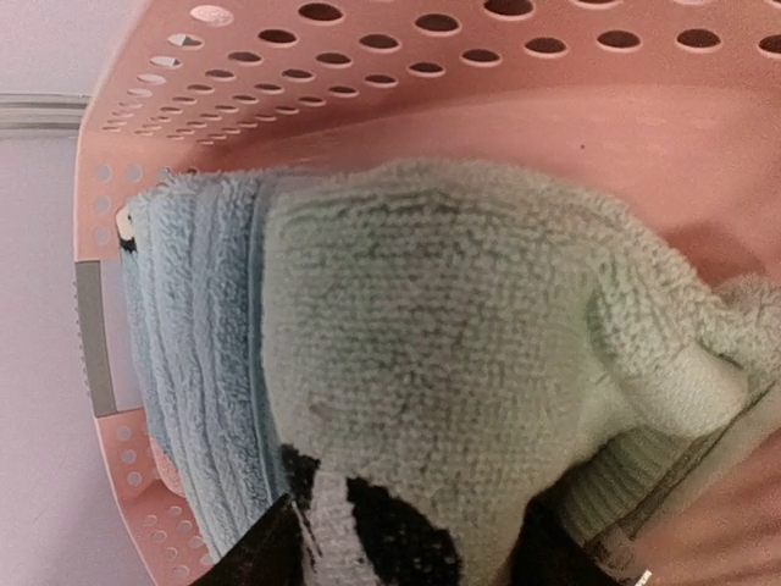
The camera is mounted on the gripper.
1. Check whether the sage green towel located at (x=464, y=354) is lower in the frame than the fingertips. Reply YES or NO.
NO.
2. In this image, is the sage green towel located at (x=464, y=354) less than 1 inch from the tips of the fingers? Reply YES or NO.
NO.
